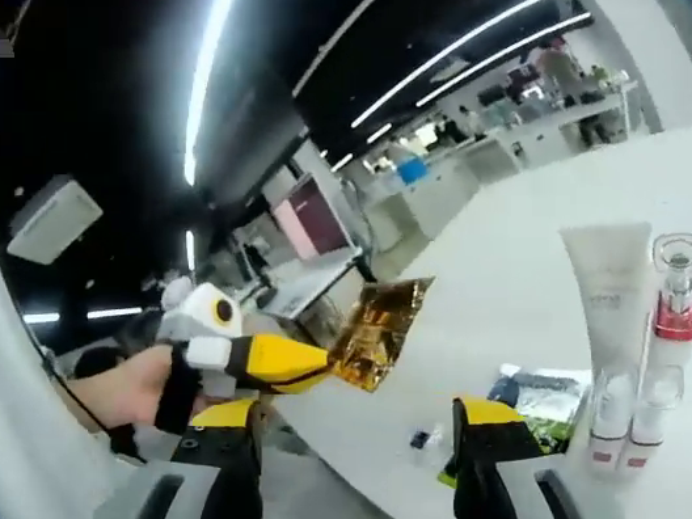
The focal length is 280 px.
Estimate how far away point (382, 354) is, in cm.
12.9
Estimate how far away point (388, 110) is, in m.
4.30
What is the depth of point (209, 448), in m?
0.07
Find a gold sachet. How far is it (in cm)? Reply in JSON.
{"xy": [365, 351], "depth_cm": 13.8}
